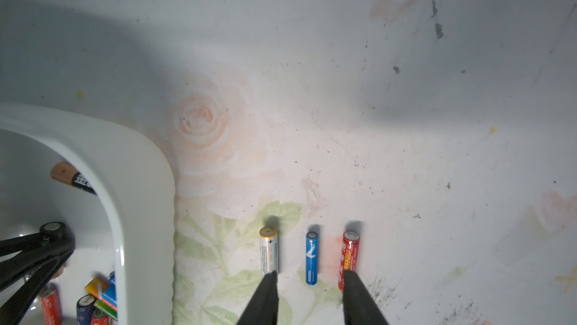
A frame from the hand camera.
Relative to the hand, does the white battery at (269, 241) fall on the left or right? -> Left!
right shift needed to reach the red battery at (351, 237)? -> yes
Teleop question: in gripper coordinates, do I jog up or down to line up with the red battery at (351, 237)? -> In the gripper frame, pointing straight at the red battery at (351, 237) requires the gripper to move down.
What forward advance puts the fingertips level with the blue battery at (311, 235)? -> Around 6.7 cm to go.
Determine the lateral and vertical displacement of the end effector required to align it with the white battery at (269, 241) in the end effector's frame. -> You'd move 2.8 cm to the left and 4.4 cm down.
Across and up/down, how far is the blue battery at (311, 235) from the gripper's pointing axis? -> In the gripper's own frame, pointing the fingers straight at the blue battery at (311, 235) calls for a shift of 0.6 cm to the right and 4.4 cm down.
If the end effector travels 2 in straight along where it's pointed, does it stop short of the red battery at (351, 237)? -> yes
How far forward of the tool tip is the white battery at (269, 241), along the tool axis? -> It's 6.1 cm.
